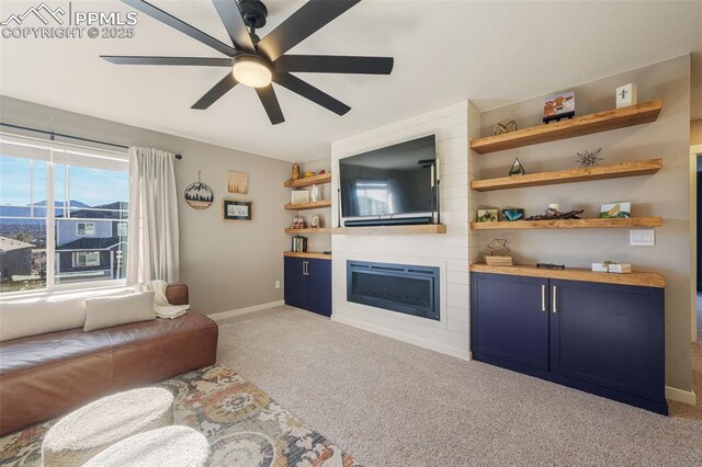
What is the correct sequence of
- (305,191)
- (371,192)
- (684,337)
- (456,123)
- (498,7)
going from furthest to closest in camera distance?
(305,191)
(371,192)
(456,123)
(684,337)
(498,7)

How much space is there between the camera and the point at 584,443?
168 centimetres

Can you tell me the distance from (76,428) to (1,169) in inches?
115

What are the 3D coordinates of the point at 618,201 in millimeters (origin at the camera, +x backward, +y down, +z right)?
(-2322, -268, 2210)

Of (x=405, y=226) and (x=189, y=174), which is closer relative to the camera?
(x=405, y=226)

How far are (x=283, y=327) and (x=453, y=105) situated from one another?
3.33m

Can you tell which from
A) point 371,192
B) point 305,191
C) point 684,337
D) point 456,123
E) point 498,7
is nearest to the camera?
point 498,7

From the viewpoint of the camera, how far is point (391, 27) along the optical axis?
1804 mm

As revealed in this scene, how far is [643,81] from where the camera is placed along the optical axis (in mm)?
2215

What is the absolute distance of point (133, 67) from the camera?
87.6 inches

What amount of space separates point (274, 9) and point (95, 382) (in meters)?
2.80

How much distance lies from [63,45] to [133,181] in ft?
5.29

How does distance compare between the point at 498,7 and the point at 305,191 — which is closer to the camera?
the point at 498,7

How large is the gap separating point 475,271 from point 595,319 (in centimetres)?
94

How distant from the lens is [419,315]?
10.3ft

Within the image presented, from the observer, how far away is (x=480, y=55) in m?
2.09

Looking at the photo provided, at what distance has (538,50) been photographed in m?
2.04

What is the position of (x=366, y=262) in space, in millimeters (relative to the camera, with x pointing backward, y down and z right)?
(-3682, 381, 209)

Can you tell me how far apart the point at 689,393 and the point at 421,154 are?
2805 mm

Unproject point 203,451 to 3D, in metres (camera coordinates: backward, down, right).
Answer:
(-1.14, 0.88, -0.60)

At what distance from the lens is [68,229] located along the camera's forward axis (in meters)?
3.02

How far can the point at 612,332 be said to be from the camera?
2111mm

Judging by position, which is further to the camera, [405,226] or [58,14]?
[405,226]
